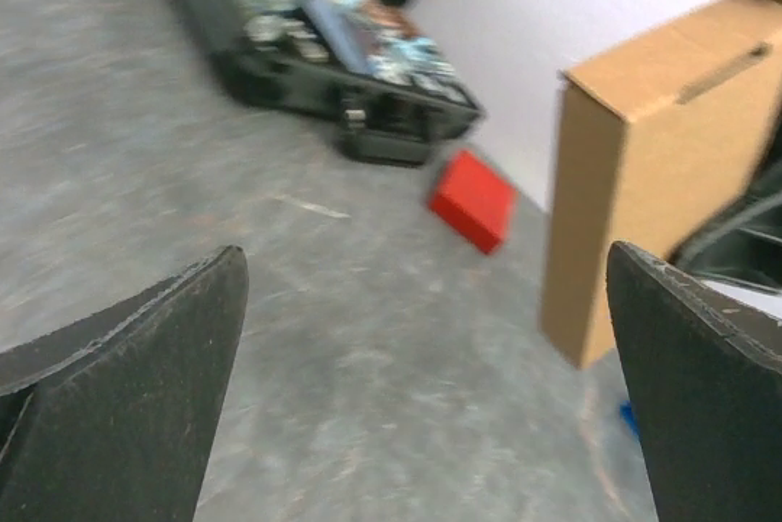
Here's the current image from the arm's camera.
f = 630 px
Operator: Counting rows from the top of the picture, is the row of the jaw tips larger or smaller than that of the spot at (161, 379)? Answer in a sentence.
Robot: The row number is smaller for the jaw tips.
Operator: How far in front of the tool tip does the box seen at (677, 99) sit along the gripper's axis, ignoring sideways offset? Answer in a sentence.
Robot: For the fingertips to be even with the box seen at (677, 99), the arm must advance 1.8 in.
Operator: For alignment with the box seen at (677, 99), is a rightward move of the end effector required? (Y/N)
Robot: Y
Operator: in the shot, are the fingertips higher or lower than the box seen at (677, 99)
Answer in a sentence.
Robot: The fingertips are lower in the shot.
